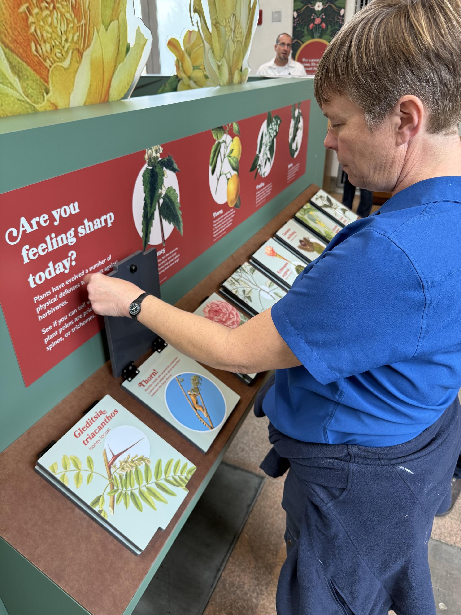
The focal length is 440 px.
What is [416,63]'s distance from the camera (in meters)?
0.68

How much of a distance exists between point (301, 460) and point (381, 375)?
1.10 ft

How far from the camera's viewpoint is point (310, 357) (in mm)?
755

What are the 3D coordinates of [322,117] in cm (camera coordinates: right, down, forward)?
(57, -117, 271)

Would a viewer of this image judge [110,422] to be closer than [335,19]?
Yes

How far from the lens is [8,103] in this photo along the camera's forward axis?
38.2 inches

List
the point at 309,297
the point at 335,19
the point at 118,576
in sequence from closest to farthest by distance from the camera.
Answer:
the point at 309,297 → the point at 118,576 → the point at 335,19

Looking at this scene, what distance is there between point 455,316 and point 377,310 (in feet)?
0.47

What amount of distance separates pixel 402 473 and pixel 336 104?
2.50 feet

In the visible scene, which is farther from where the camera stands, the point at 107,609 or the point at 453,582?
the point at 453,582

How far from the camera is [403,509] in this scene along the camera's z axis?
3.07 ft

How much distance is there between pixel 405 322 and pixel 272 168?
1599mm

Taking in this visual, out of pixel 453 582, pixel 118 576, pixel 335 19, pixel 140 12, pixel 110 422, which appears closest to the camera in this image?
pixel 118 576

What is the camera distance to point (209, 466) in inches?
45.7

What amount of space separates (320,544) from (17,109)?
3.92ft

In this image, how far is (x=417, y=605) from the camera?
0.98 metres

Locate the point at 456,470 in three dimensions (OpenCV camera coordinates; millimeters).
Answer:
(784, 564, 1522)

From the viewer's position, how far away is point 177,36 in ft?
5.36

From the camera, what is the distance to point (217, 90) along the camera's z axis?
1.68 metres

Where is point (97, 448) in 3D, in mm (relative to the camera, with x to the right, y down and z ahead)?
(-312, 330, 1031)

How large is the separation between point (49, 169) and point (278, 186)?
150cm

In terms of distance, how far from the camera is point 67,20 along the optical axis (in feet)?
3.35

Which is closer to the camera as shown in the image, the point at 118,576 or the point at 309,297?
the point at 309,297
